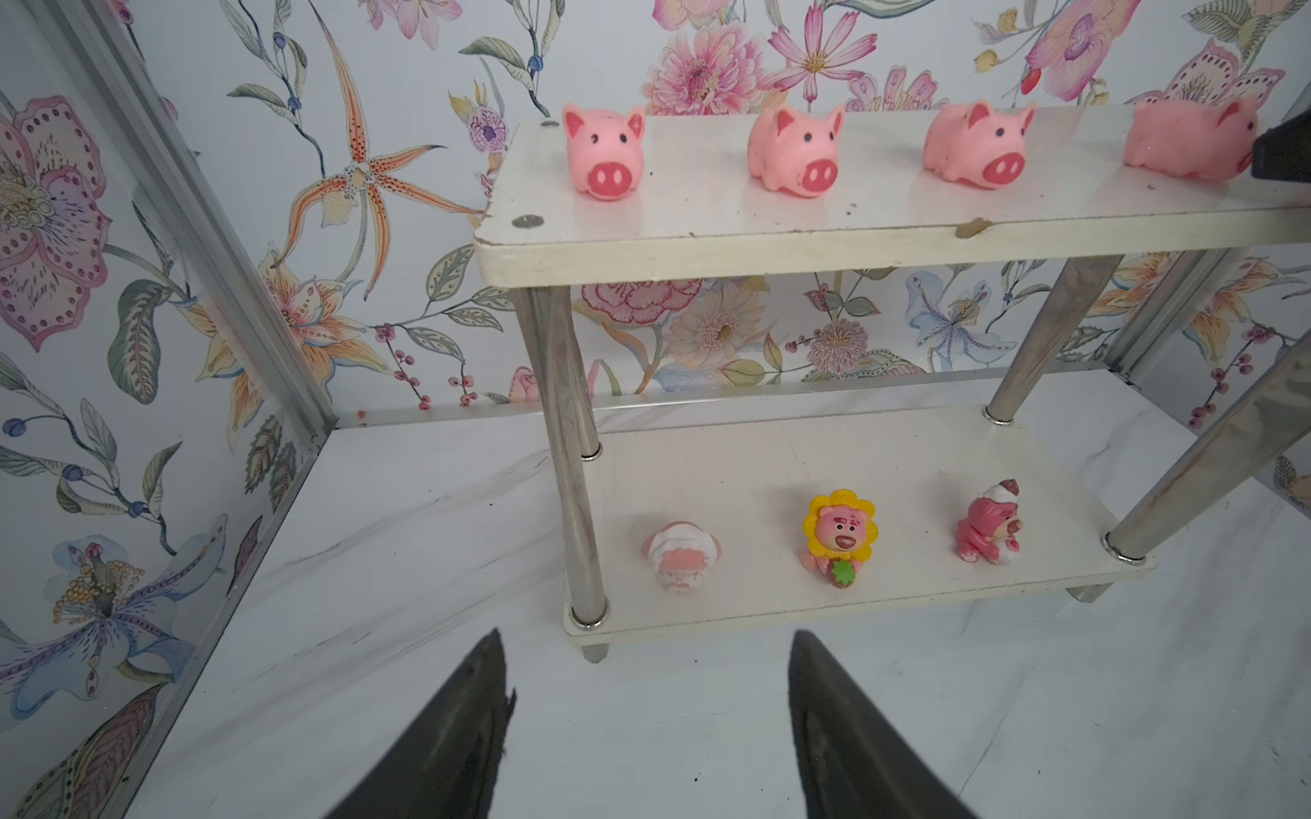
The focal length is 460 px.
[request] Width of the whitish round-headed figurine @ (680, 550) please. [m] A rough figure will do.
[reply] 0.05m
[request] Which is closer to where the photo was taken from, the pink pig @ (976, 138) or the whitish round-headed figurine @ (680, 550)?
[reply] the pink pig
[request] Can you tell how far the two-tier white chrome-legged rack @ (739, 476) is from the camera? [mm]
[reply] 454mm
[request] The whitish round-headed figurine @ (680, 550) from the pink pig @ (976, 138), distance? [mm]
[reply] 275mm
